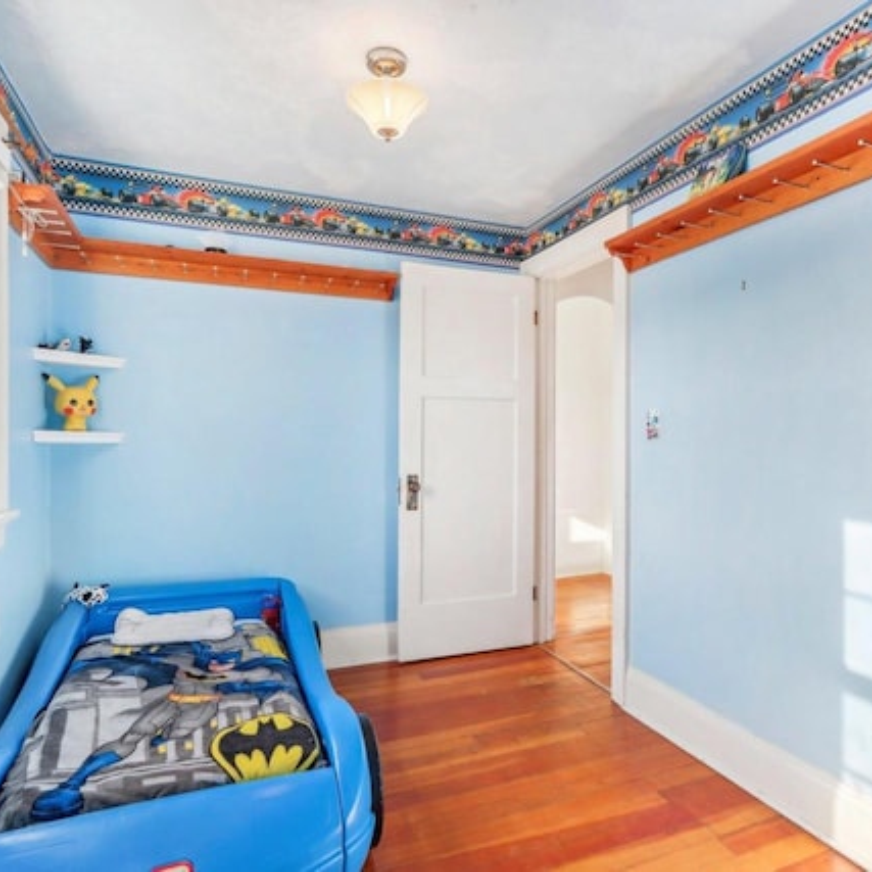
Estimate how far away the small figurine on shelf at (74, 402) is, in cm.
268.2
